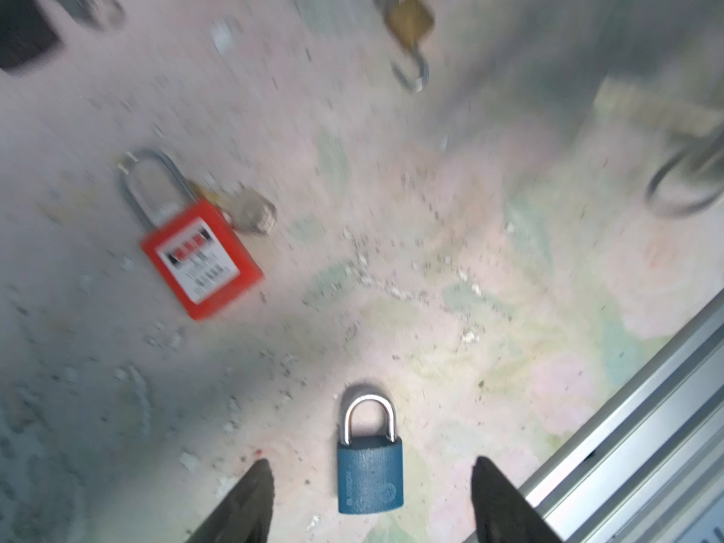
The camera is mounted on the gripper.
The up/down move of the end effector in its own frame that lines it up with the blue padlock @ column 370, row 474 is 0.070 metres down.
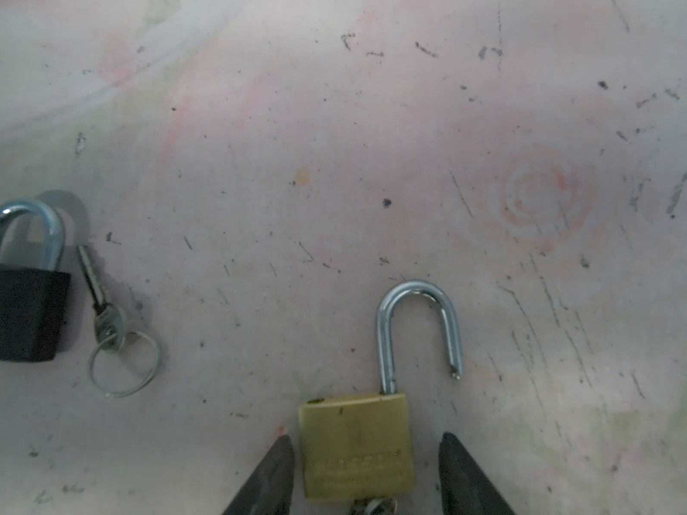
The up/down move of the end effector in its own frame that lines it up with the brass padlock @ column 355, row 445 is 0.004 metres up.
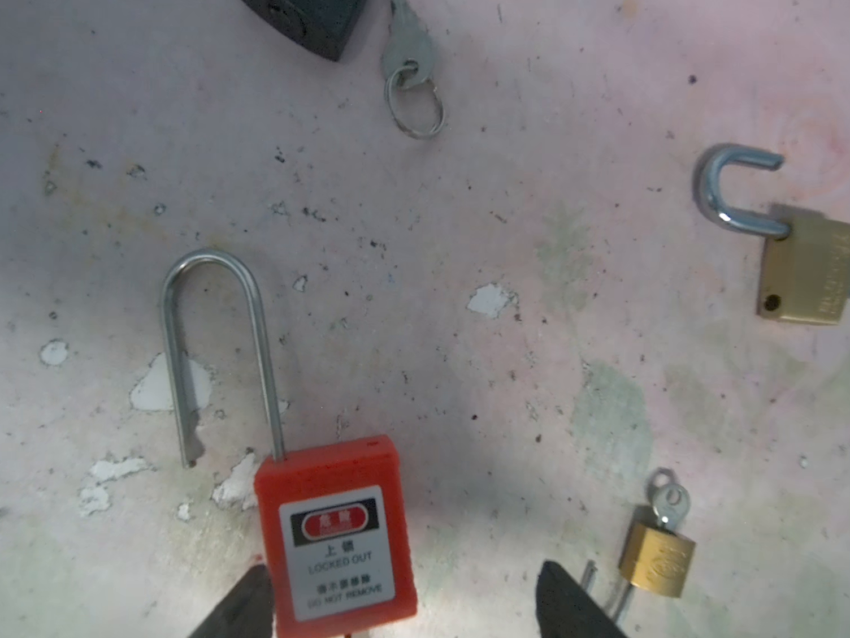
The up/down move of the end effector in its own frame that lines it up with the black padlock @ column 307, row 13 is 0.120 metres up.
